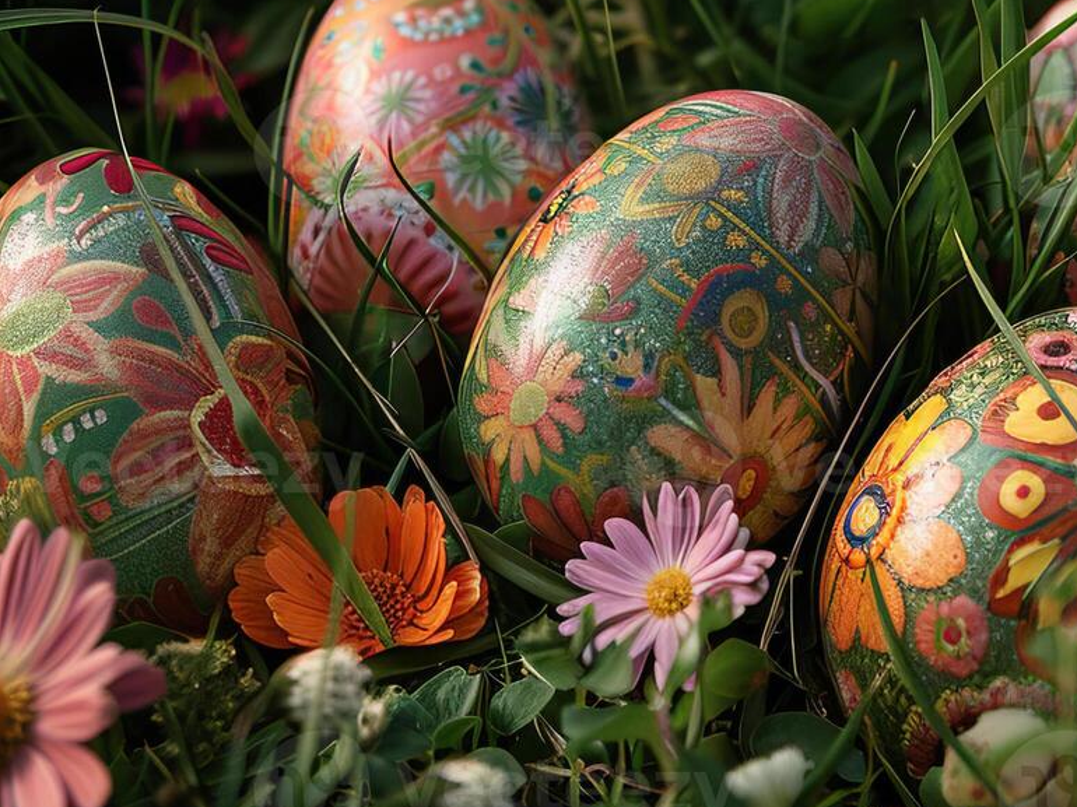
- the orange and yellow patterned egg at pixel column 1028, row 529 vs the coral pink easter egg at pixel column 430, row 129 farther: coral pink easter egg
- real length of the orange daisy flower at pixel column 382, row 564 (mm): 32
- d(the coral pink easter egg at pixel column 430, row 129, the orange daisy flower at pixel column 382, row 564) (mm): 62
